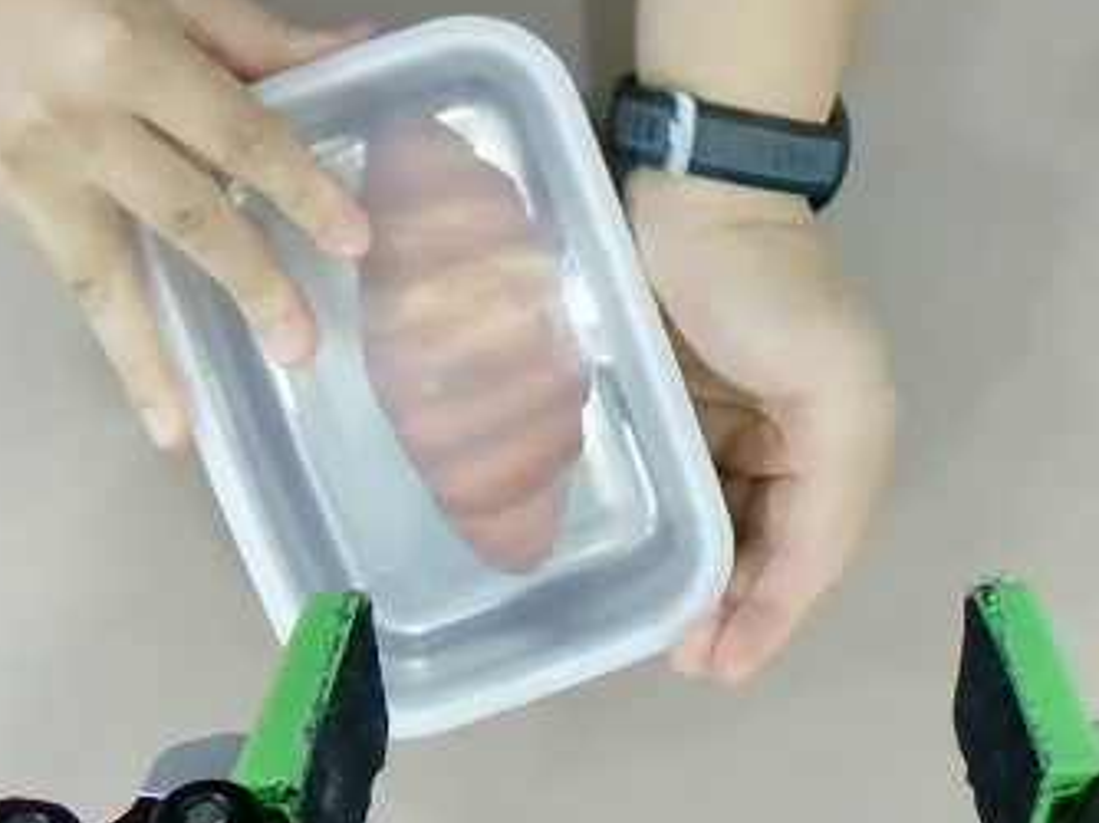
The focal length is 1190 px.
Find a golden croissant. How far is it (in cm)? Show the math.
Location: (472, 353)
Endpoints: (409, 120), (530, 569)
Apparent size = sqrt((530 - 409)^2 + (569 - 120)^2) = 465 px
True size ≈ 14.6 cm
Depth = focal length * true size / apparent size = 1190 * 14.6 / 465 = 37.4 cm
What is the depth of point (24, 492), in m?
0.364
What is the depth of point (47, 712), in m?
0.367
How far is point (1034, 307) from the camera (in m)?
0.407
